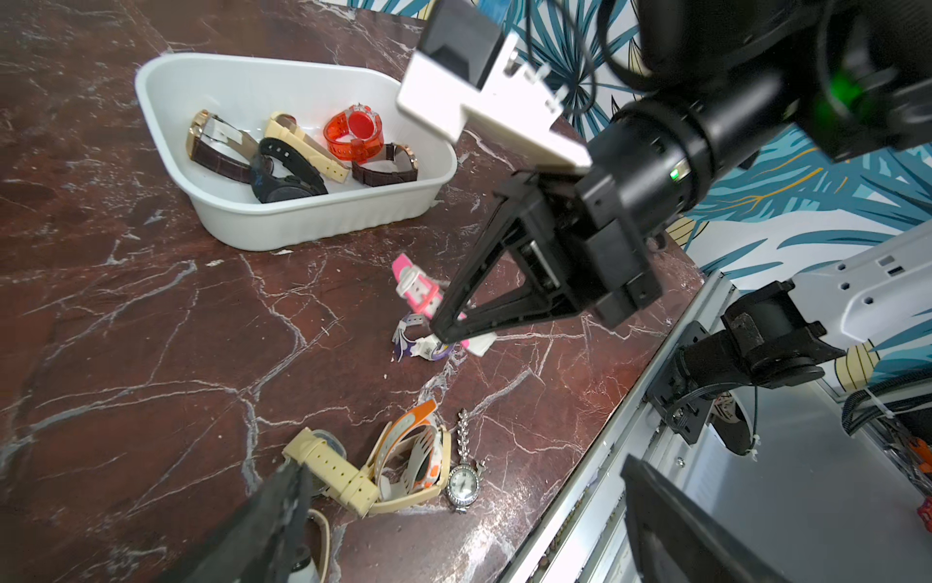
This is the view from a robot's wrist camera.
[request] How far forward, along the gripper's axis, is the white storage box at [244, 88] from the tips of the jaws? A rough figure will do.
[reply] The white storage box at [244, 88]: 29 centimetres.
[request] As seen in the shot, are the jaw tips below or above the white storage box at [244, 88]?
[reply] The jaw tips appear below the white storage box at [244, 88] in the shot.
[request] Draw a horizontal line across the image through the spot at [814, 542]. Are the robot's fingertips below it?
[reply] No.
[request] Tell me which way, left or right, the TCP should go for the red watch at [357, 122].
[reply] Left, no doubt.
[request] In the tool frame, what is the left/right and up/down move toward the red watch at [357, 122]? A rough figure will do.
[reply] To line the gripper up with the red watch at [357, 122] in its own frame, it should move 12 centimetres to the left and 8 centimetres up.
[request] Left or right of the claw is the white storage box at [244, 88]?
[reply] Confirmed: left.
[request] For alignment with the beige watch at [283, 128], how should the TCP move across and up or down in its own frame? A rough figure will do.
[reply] Move the gripper 17 centimetres to the left and 8 centimetres up.
